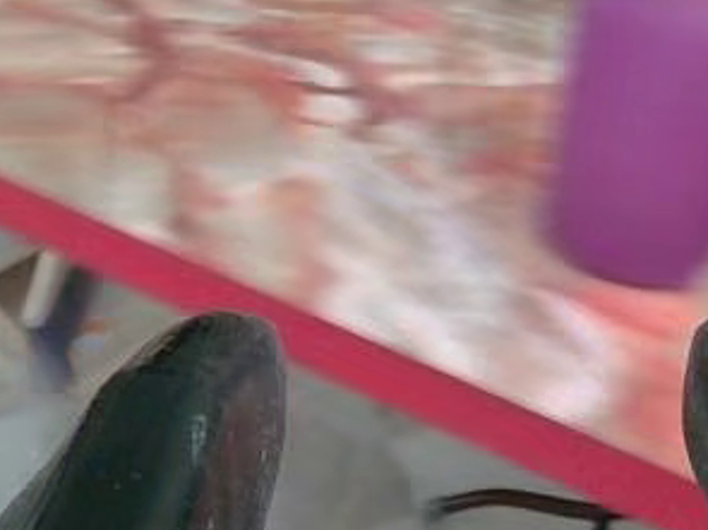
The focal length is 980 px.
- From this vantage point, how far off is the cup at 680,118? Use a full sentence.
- Relative to the camera, the cup at 680,118 sits at a depth of 251 millimeters.
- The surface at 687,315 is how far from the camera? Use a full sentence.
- From where the picture was taken, the surface at 687,315 is about 273 millimeters away.
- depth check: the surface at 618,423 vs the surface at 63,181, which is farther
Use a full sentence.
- Between the surface at 63,181 and the surface at 618,423, the one that lies farther from the camera is the surface at 63,181.
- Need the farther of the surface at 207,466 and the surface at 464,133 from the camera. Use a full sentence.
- Of the surface at 207,466 and the surface at 464,133, the more distant from the viewpoint is the surface at 464,133.
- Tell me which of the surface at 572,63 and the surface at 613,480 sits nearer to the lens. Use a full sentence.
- Comparing how far the surface at 572,63 and the surface at 613,480 are from the camera, the nearer is the surface at 613,480.
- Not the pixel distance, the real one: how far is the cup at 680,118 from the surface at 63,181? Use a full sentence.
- Taking depth into account, the cup at 680,118 and the surface at 63,181 are 171 millimeters apart.
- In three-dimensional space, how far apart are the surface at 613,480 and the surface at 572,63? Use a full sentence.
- The direct distance between the surface at 613,480 and the surface at 572,63 works out to 114 millimeters.
